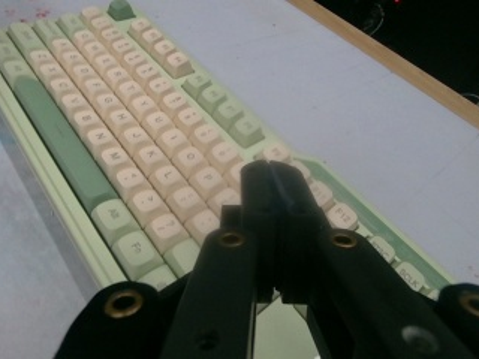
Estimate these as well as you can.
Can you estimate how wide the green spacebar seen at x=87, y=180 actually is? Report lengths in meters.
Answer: 0.016 meters
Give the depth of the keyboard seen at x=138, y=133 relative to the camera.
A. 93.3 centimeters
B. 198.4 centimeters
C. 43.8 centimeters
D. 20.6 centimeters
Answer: D
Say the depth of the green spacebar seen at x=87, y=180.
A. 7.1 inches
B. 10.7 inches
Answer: A
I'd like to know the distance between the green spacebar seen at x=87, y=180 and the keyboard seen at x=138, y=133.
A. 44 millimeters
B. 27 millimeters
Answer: A
